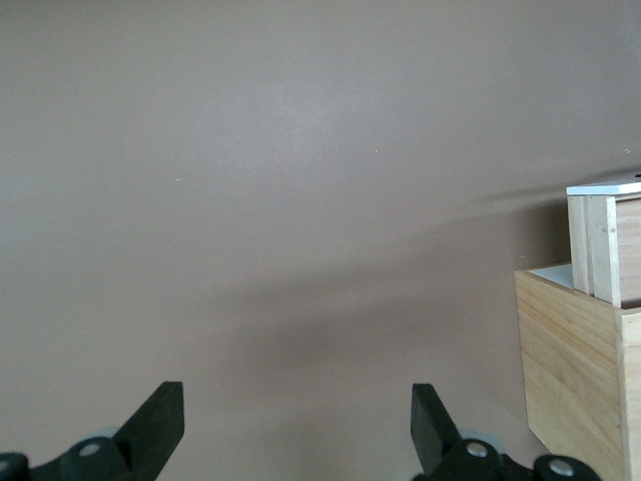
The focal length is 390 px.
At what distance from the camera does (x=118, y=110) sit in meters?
0.536

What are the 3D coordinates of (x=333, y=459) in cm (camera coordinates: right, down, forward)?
(1.5, 34.7, 62.5)

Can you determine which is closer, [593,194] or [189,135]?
[593,194]

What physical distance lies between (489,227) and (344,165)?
234 millimetres

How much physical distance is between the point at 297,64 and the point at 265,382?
1.542 ft

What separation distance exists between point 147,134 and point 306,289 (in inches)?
12.42

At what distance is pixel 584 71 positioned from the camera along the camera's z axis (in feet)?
1.786

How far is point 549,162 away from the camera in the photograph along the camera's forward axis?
1.841 ft

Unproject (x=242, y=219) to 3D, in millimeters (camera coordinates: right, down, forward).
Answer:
(-117, -36, 563)

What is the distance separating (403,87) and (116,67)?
1.297ft

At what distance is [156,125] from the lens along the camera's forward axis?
0.540 metres

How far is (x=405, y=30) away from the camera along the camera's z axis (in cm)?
52.7

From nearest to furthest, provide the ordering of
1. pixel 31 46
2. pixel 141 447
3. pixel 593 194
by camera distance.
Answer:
pixel 141 447 < pixel 593 194 < pixel 31 46

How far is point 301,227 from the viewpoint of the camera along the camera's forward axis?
56.7 cm

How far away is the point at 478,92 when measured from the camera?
54.3cm

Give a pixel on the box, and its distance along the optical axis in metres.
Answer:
[571,351], 0.470 metres

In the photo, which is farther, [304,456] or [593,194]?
[304,456]

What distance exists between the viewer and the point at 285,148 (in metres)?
0.548
